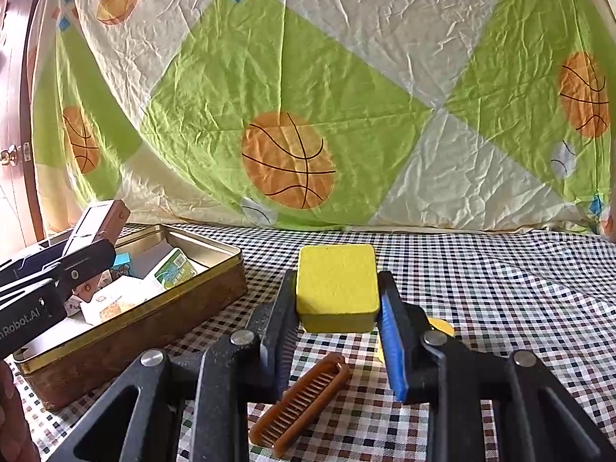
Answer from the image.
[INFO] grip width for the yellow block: 0.029 m
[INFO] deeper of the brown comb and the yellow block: the brown comb
